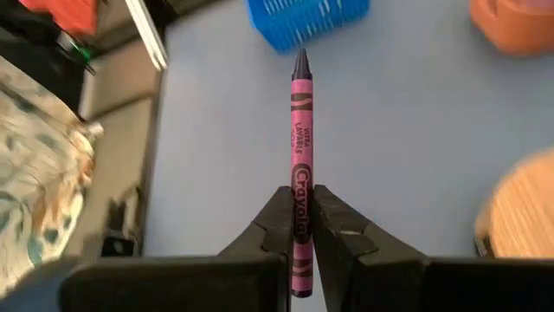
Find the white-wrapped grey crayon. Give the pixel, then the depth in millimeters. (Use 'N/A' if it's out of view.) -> N/A
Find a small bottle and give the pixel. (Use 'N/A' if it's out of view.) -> N/A
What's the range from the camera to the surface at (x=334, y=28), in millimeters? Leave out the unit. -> 366
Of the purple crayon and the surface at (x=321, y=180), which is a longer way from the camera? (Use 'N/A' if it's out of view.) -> surface at (x=321, y=180)
